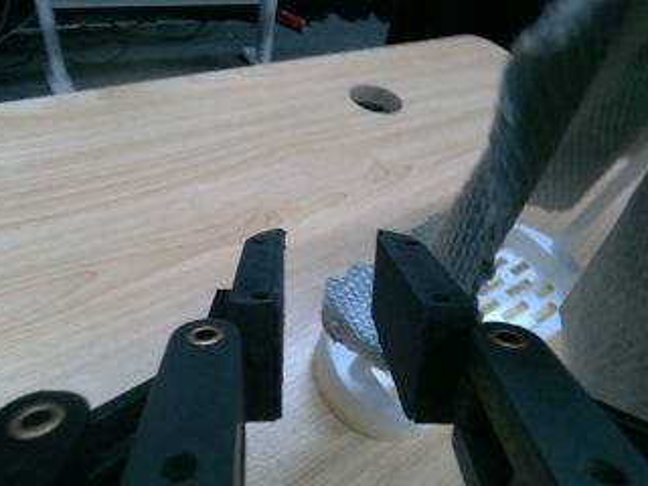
Please compute the straight-line distance between pixel (x=258, y=82) and pixel (x=148, y=282). (Unit: centimetres) No need to be exact. Format: JSON
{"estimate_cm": 23}
Tell me if pixel (x=23, y=114) is nearer to the camera than 70 cm. Format: JSON
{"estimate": true}
Please verify whether the lens is less than 9 cm from pixel (x=148, y=282). Format: JSON
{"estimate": false}
